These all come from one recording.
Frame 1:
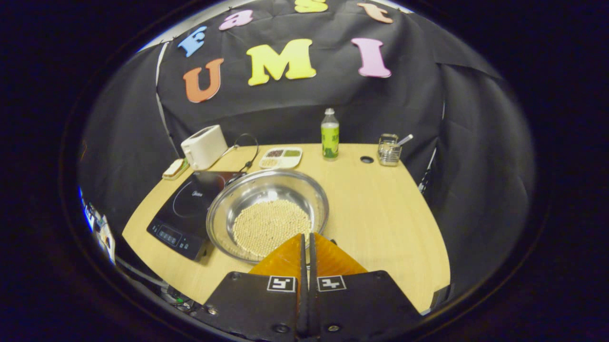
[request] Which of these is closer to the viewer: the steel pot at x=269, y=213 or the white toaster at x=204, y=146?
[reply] the steel pot
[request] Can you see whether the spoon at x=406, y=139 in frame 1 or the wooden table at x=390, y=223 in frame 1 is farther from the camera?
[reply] the spoon
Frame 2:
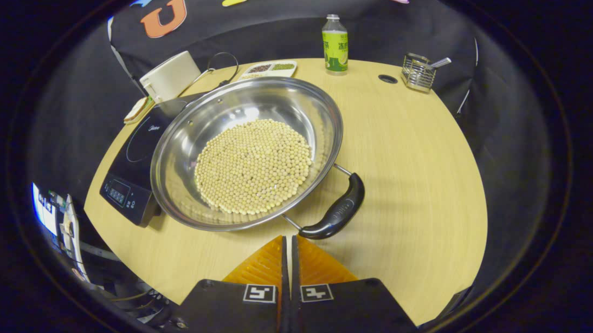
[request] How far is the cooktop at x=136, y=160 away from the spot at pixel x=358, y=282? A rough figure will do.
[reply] approximately 436 millimetres
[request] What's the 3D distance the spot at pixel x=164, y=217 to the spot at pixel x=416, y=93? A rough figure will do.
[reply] approximately 637 millimetres
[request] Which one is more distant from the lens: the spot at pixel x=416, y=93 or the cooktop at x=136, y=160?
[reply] the spot at pixel x=416, y=93
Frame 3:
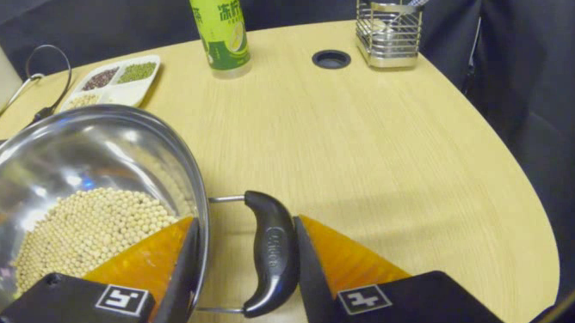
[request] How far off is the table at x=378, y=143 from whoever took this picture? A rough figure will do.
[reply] approximately 260 millimetres
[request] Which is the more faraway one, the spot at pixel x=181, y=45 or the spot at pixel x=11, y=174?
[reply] the spot at pixel x=181, y=45
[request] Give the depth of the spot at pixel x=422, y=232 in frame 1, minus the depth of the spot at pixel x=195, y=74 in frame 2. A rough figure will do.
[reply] -286 millimetres
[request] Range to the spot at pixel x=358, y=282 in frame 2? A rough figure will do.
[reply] approximately 65 millimetres
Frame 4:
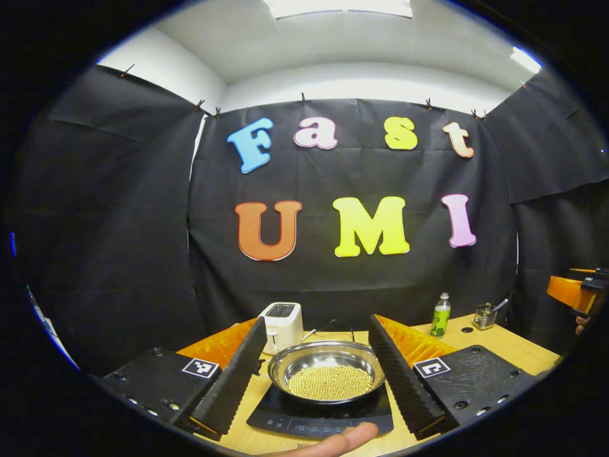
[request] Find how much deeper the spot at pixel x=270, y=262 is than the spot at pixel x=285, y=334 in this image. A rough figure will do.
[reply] approximately 362 millimetres
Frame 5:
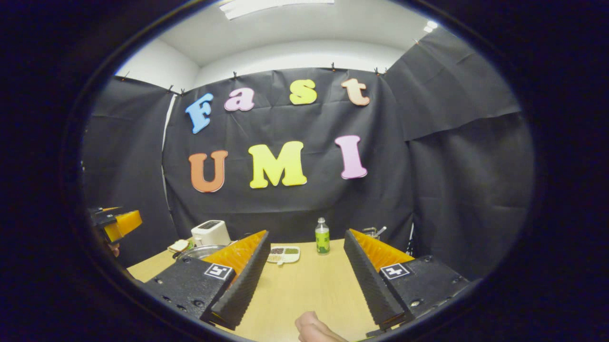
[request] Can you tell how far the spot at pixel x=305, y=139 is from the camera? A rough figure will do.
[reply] approximately 947 millimetres
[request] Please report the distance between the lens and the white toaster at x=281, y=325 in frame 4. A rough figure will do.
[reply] approximately 546 millimetres
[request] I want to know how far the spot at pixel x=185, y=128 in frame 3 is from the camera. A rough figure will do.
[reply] approximately 299 millimetres
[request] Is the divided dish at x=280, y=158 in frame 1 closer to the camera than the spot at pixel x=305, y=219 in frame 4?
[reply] yep
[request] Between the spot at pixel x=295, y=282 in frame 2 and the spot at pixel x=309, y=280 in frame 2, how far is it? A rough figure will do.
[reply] approximately 9 millimetres
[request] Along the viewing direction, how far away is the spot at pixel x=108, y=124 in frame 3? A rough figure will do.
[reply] approximately 203 millimetres
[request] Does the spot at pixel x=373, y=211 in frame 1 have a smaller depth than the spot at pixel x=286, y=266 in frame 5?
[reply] yep
